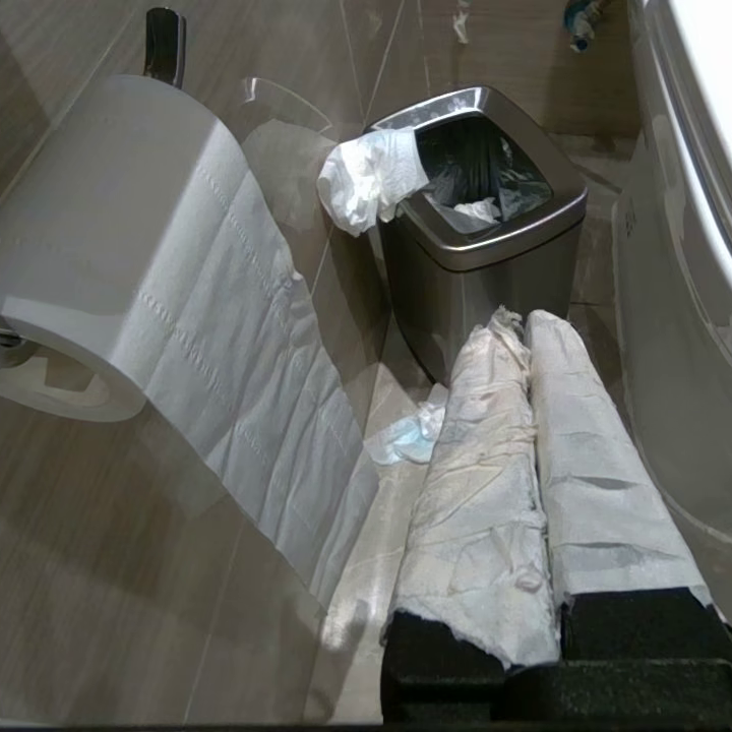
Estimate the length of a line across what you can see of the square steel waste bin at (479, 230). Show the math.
Actual size ~ 22.0 cm
Opposite edges: (382, 251), (584, 208)
Size in the image = sqrt((584 - 382)**2 + (251 - 208)**2) = 207 px
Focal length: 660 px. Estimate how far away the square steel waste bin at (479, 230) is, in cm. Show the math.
Distance from the camera = focal length * actual size / size in the image = 660 * 22.0 / 207 = 70.1 cm
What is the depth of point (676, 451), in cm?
69.1
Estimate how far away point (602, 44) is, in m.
0.965
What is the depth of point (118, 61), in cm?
29.8
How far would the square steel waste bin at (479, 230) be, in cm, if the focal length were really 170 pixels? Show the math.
Distance from the camera = focal length * actual size / size in the image = 170 * 22.0 / 207 = 18.1 cm
